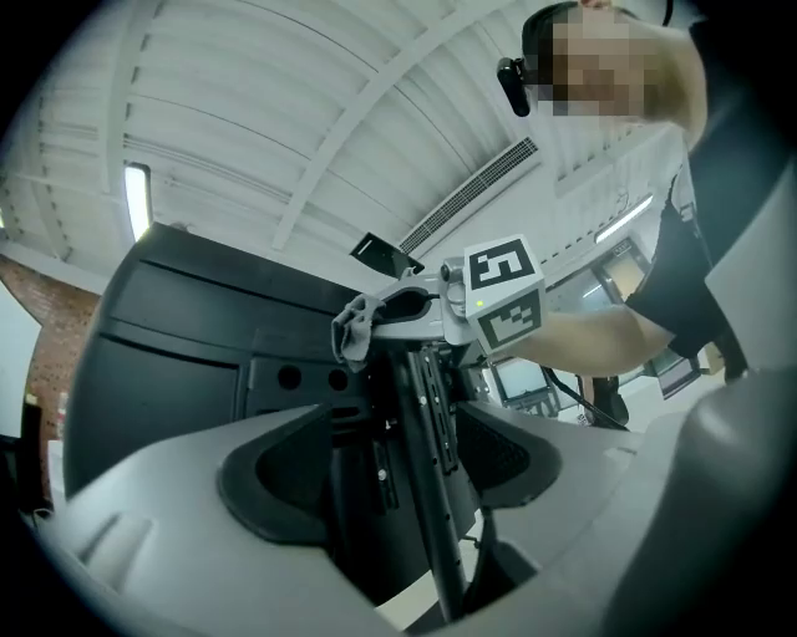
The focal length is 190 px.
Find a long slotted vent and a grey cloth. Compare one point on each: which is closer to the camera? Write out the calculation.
Long slotted vent: at (441, 215), depth ≈ 140.5 cm
Grey cloth: at (353, 326), depth ≈ 18.0 cm
Depths: 18.0 < 140.5
Answer: grey cloth
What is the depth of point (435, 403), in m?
0.363
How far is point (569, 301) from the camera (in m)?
2.771
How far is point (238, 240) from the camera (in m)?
1.318
